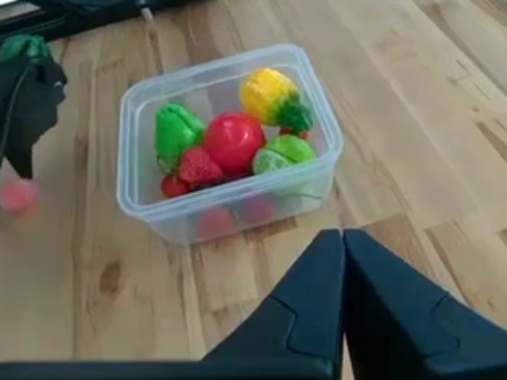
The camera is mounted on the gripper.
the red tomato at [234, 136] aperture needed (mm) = 47
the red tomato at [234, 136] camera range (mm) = 433
